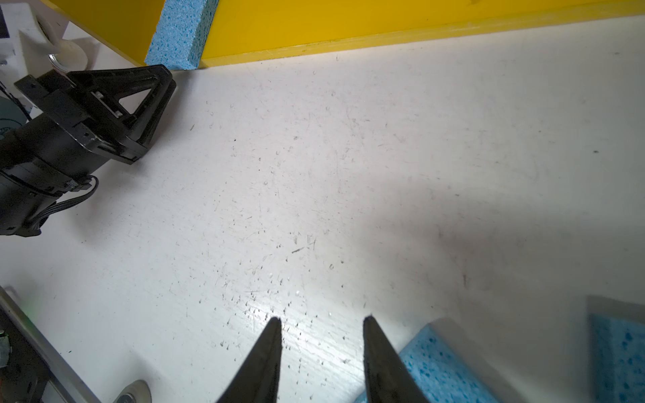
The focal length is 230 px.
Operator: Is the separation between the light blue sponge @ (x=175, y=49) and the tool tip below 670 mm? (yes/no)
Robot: Yes
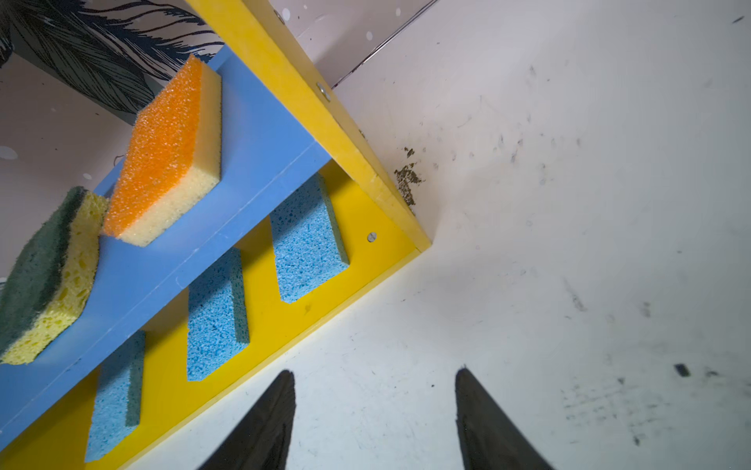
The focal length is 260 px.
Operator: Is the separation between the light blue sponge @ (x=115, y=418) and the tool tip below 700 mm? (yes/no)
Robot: Yes
